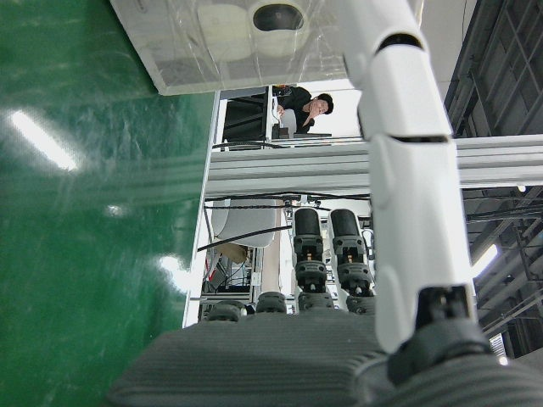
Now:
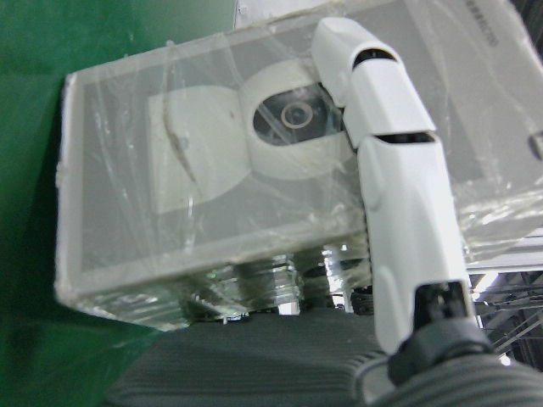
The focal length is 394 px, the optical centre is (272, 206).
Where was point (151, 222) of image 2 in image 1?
out of view
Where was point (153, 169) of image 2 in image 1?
out of view
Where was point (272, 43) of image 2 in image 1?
out of view
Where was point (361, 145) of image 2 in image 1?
moved
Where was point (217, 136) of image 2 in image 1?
out of view
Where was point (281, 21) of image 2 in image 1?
out of view
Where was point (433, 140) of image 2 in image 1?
moved
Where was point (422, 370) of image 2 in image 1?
on the gripper
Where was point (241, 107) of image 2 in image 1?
out of view
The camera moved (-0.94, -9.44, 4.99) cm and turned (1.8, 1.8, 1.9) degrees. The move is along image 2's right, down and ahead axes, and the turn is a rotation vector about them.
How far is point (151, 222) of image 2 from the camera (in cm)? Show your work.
Same point in image 1: out of view, so can't triangulate
Depth ≈ 10.3 cm
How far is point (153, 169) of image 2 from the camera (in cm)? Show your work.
Same point in image 1: out of view, so can't triangulate
Depth ≈ 10.9 cm
